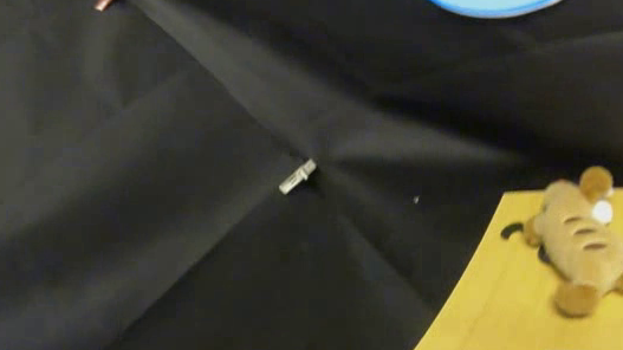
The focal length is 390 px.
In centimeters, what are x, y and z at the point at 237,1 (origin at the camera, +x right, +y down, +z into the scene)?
(-14.1, -46.0, 79.0)

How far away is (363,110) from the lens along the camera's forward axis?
0.873 meters

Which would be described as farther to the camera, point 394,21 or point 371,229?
point 371,229

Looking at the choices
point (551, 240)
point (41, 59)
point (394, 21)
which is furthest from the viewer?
point (41, 59)

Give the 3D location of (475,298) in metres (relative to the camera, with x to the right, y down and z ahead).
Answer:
(0.267, 0.203, 0.546)

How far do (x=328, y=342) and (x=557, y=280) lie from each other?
1.898 ft

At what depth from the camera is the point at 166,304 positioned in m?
0.711

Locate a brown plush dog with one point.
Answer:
(582, 246)

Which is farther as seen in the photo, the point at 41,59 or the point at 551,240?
the point at 41,59

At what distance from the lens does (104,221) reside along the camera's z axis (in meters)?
0.707

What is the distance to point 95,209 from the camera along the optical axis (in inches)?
27.77

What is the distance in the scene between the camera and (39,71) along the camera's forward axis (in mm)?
735

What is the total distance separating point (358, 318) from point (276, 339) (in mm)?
220

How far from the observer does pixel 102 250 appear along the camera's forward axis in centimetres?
68.8

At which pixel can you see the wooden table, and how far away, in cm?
(505, 299), 50.2 cm

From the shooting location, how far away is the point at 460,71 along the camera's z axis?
63.7cm

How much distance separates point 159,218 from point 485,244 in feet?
2.116

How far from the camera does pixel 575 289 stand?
0.381m

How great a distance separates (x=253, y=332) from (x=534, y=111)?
2.513 feet
